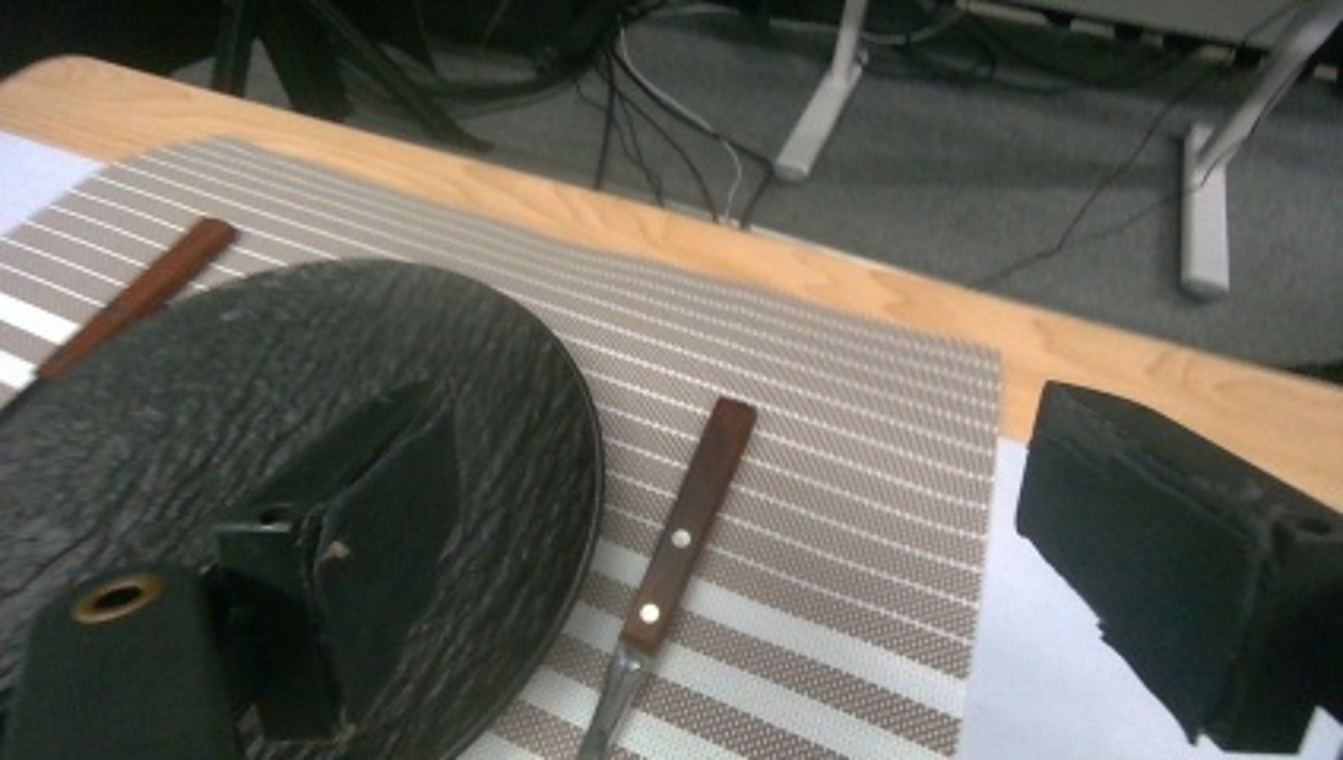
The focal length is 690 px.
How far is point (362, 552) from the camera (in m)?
0.068
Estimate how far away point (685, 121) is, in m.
1.484
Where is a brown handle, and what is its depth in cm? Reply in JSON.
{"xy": [210, 232], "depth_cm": 31.5}
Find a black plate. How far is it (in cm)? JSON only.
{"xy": [147, 438], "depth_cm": 24.6}
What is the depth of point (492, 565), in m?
0.218
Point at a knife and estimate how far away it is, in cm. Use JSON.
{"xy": [723, 435], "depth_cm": 25.6}
